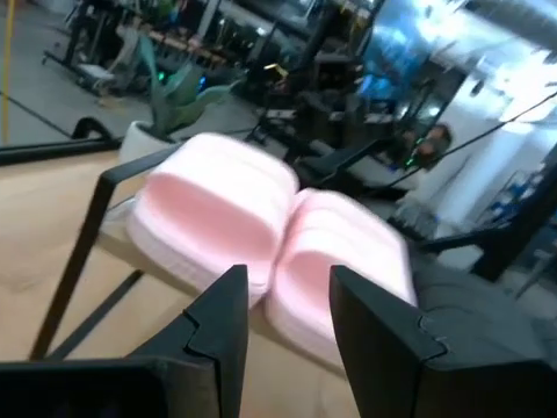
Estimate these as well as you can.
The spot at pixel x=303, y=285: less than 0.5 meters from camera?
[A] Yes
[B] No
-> [A]
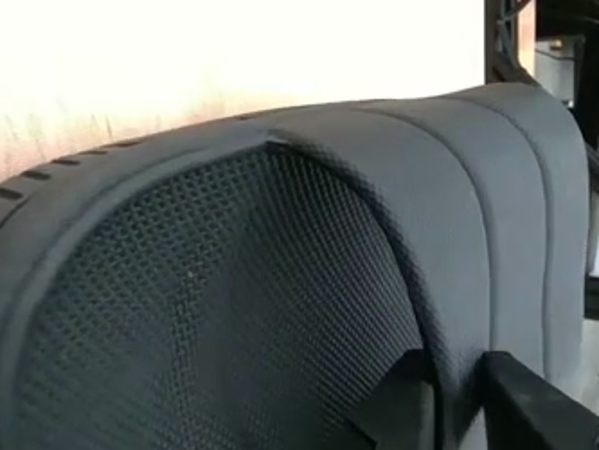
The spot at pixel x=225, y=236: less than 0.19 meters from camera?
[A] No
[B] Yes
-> [B]
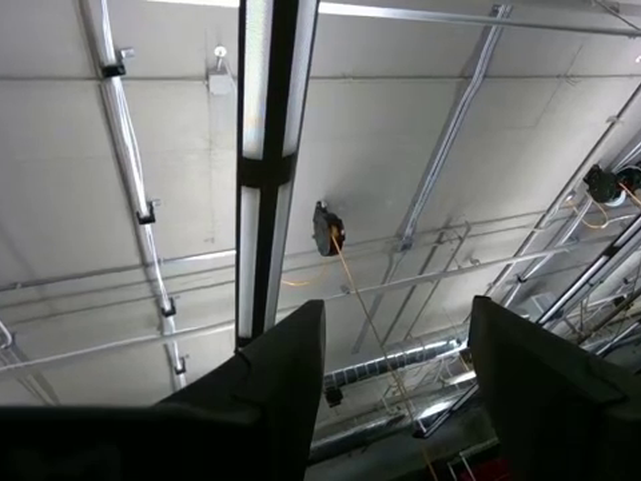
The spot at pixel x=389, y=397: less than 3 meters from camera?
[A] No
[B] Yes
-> [A]
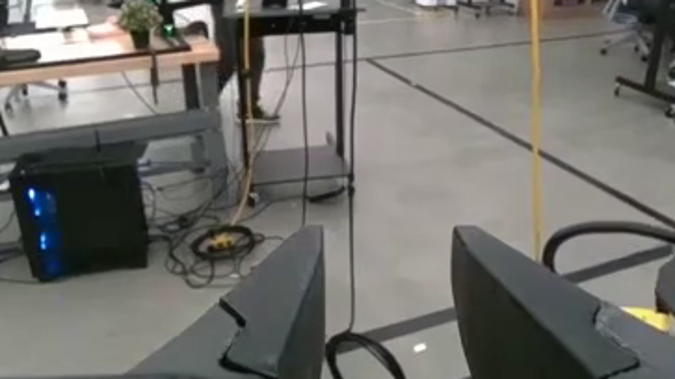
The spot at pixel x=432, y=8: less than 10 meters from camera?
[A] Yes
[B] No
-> [A]
